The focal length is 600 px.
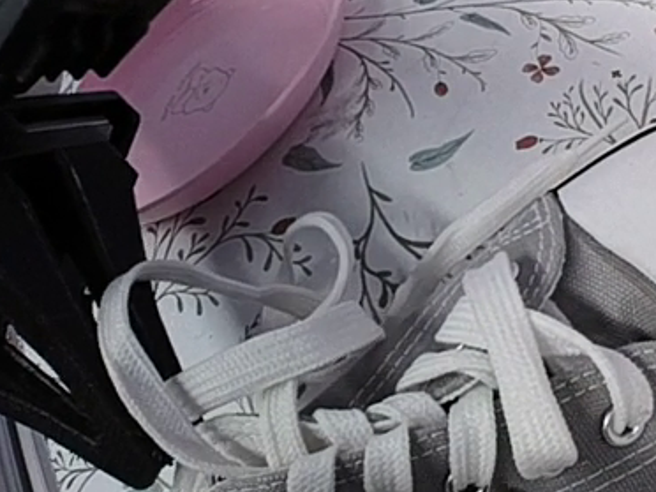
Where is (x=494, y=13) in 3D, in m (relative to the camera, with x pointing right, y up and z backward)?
(0.072, 0.101, -0.241)

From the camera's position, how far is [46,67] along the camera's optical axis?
0.113 metres

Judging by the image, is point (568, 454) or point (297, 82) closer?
point (568, 454)

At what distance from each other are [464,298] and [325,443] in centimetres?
4.1

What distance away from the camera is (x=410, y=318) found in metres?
0.143

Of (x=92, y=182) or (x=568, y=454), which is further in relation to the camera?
(x=92, y=182)

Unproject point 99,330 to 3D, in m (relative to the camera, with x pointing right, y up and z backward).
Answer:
(-0.049, -0.018, -0.121)

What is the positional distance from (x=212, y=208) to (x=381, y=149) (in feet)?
0.277

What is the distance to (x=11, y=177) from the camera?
0.126m

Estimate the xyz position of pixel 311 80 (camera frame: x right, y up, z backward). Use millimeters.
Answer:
(-7, 69, -244)

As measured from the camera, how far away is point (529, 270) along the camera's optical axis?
0.126m

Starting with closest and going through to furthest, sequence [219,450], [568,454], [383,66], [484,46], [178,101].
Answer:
[568,454] → [219,450] → [484,46] → [383,66] → [178,101]

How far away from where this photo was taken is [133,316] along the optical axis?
5.05 inches

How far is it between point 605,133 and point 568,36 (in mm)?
53

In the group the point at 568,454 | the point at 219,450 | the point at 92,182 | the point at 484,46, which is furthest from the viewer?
the point at 484,46

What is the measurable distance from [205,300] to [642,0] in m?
0.217

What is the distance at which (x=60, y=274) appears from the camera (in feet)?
0.405

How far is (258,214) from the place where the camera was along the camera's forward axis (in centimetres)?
25.2

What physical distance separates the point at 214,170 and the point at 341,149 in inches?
2.09

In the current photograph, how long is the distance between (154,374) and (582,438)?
87 millimetres

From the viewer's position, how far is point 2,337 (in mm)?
142

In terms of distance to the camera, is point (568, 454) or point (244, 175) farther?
point (244, 175)

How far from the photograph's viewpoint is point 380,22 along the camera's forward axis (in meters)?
0.278
